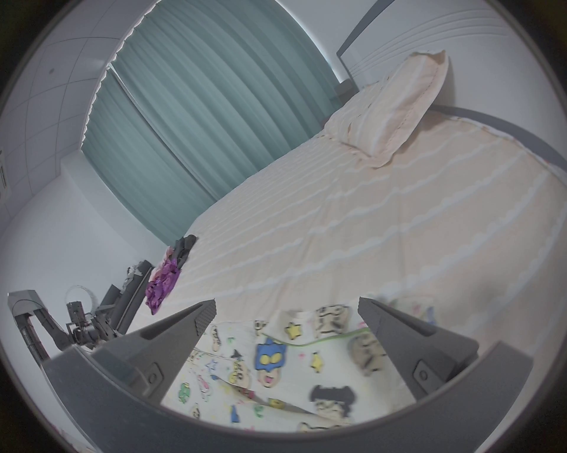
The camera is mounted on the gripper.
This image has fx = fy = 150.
[INFO] pixel (166, 125) ↔ pixel (336, 352) distance (centimeters): 204.9
[INFO] Euclidean distance pixel (319, 328) to pixel (340, 189) (centimeters): 29.2
[INFO] pixel (166, 125) camera depth (centimeters): 118.7
[INFO] pixel (319, 328) camera distance (centimeters): 15.2
[INFO] pixel (221, 205) to pixel (317, 125) dist (centimeters): 115.1
